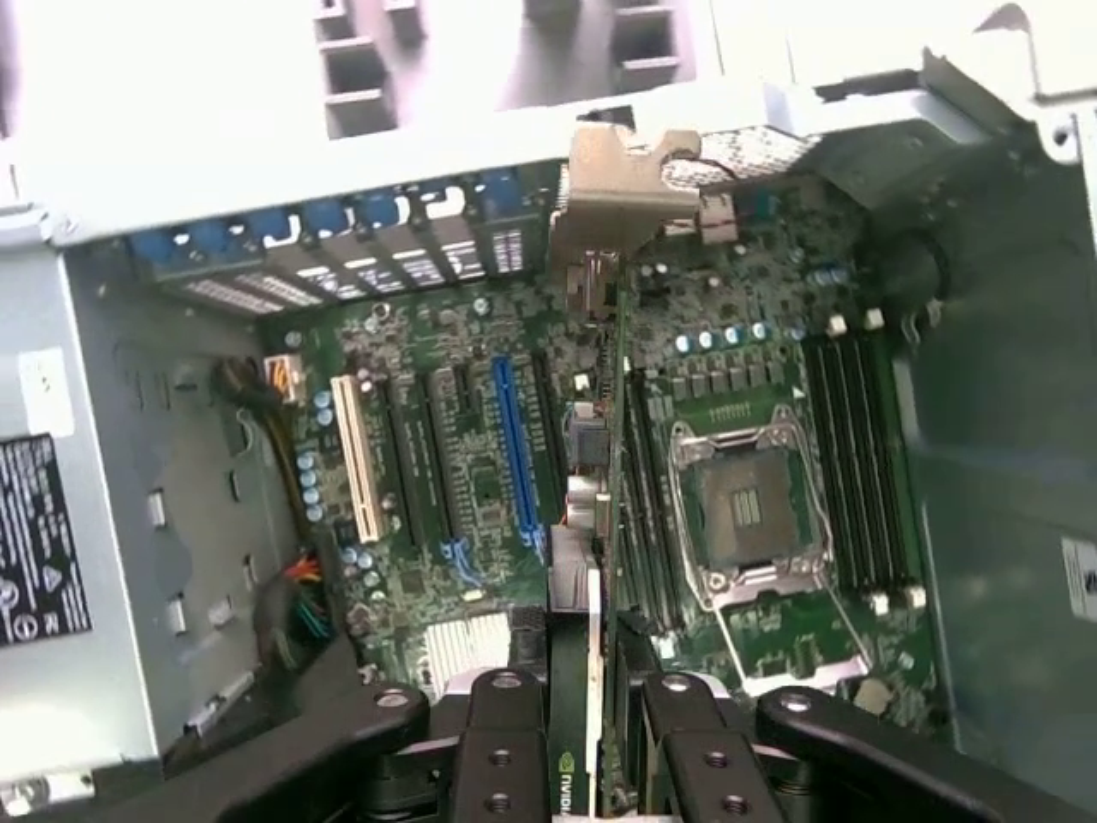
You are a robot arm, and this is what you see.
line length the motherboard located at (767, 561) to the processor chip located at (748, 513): 2.8 centimeters
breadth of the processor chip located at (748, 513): 4.9 centimeters
